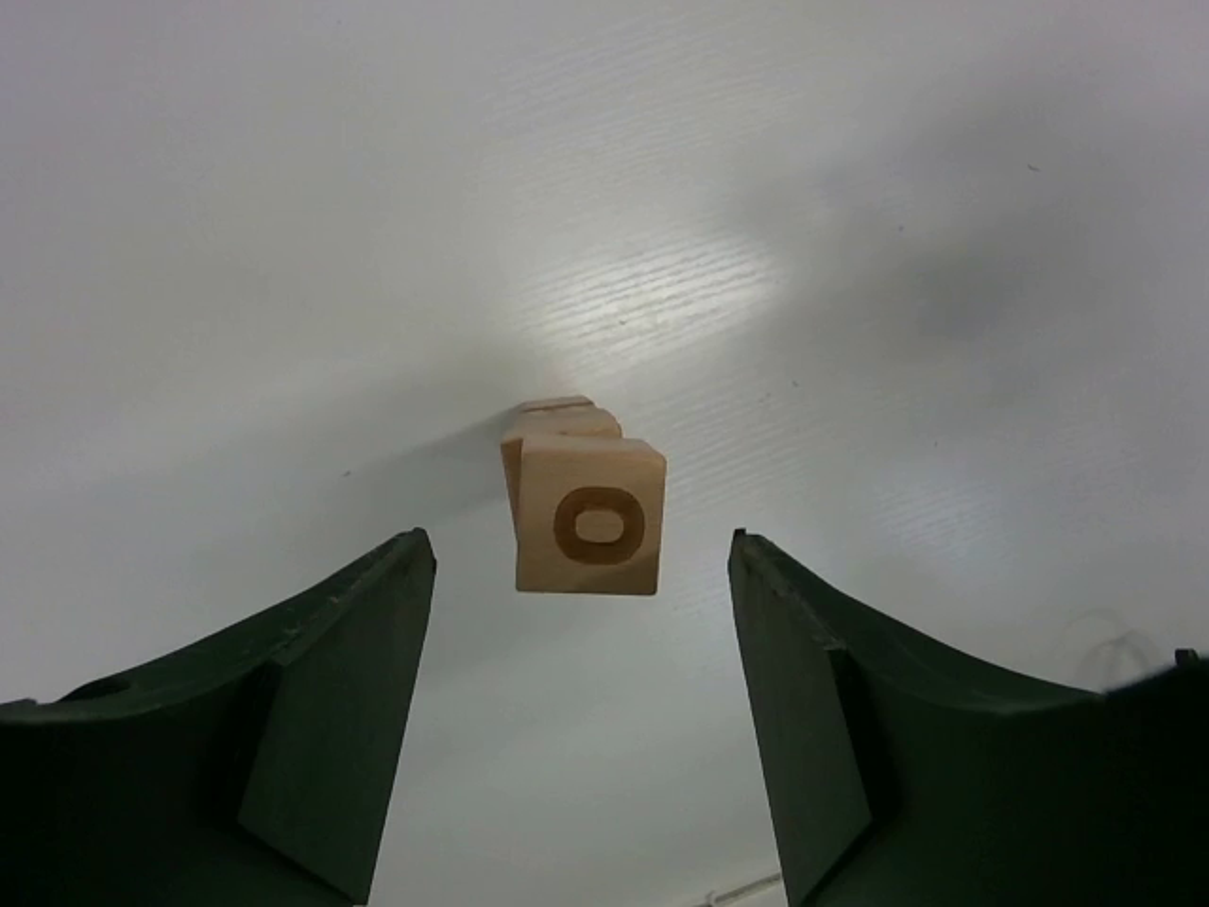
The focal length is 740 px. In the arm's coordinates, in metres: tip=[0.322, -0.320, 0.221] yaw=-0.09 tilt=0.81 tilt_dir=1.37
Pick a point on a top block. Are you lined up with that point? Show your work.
Top block: at (592, 516)
Where the gripper would land if lowered vertically: (577, 545)
Error right in the image: about 0.003 m
Error up in the image: about 0.005 m
Image right, in the arm's axes = (cos(yaw), sin(yaw)) = (cos(-0.09), sin(-0.09)) = (0.996, -0.090)
Image up, in the arm's axes = (-sin(yaw), cos(yaw)) = (0.090, 0.996)
Move = error right * image right + error up * image up = 0.003 * (0.996, -0.090) + 0.005 * (0.090, 0.996) = (0.003, 0.005) m
Goal = tip + move = (0.322, -0.320) + (0.003, 0.005) = (0.325, -0.315) m
Distance to move = sqrt(0.003^2 + 0.005^2) = 0.006 m
Lined up (within 0.02 m)? 0.006 < 0.02, so yes
